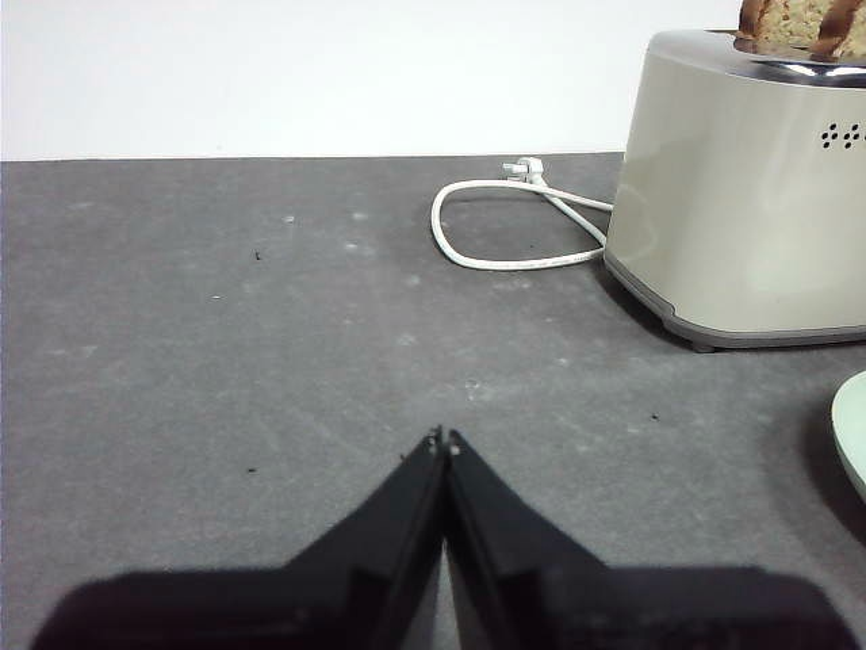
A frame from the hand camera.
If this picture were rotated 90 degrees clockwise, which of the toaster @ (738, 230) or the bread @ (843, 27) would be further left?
The toaster.
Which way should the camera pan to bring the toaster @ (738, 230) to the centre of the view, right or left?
Right.
